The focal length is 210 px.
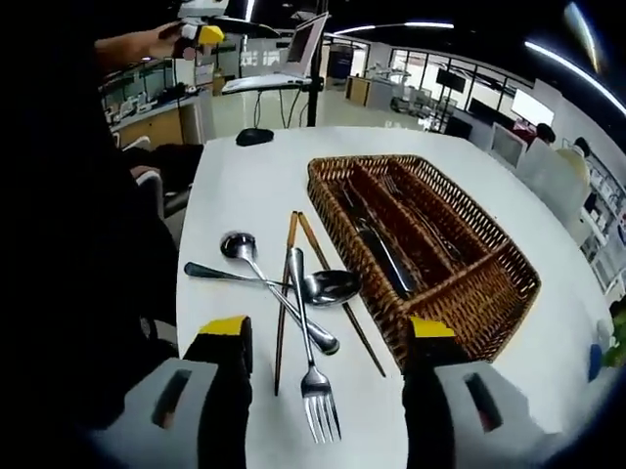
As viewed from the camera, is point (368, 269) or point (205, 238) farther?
point (205, 238)

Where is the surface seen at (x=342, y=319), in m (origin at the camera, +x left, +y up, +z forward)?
(-0.019, -0.094, 0.195)

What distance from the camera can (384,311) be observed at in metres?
0.173

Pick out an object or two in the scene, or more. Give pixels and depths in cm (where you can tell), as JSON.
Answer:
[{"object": "fork", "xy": [315, 383], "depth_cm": 14.6}, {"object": "wicker tray", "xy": [509, 293]}]

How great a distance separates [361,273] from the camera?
208mm

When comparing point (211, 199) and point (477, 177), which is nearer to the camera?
point (211, 199)

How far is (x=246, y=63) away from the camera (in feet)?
13.677

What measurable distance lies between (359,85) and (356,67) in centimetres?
137.2

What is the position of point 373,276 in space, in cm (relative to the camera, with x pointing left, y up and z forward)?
(-4.6, -4.5, 18.7)

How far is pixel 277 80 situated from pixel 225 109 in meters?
4.051

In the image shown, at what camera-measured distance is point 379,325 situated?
7.29 inches

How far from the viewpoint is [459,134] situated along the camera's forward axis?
327.5 centimetres

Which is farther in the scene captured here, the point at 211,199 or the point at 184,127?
the point at 184,127

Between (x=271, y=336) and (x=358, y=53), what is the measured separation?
679.0cm

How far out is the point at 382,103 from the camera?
4274 millimetres

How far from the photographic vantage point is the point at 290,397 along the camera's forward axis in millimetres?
134

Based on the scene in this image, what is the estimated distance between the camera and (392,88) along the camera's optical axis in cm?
405.3

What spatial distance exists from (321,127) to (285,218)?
436 millimetres
